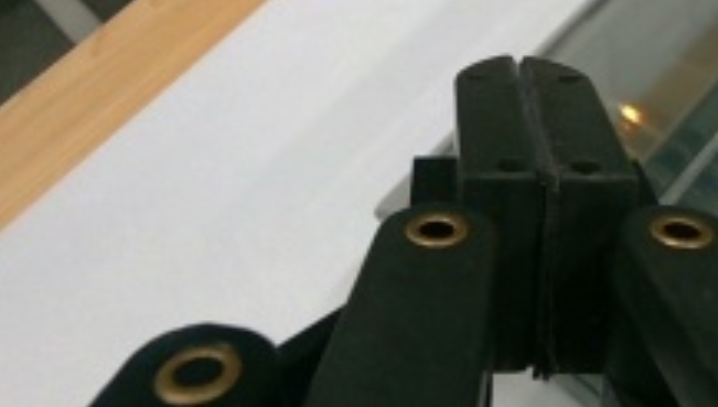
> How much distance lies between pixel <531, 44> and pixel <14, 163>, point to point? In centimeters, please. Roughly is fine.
26
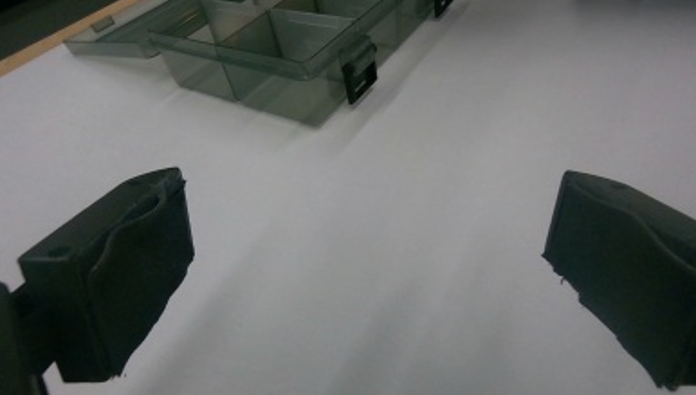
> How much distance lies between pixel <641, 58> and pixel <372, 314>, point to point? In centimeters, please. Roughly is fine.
23
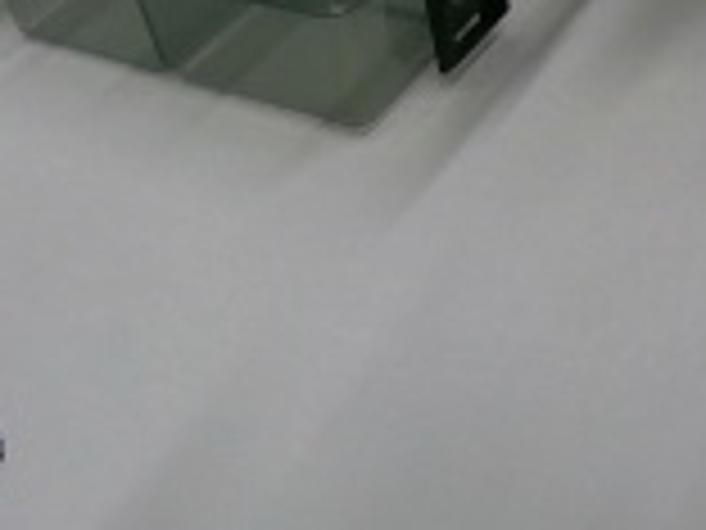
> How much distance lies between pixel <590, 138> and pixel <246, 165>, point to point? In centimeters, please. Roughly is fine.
8
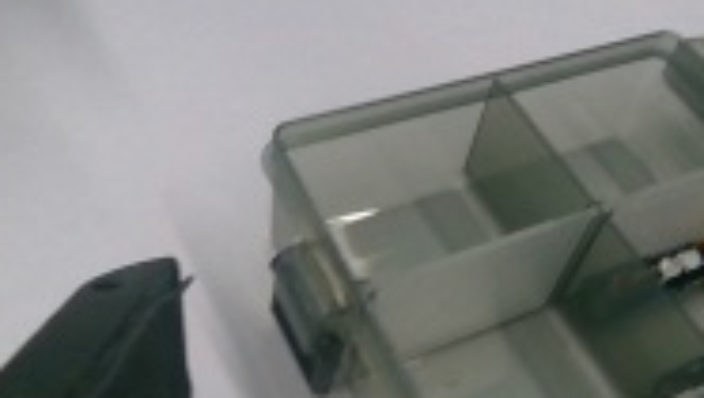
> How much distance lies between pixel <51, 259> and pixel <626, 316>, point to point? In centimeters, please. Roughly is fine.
15
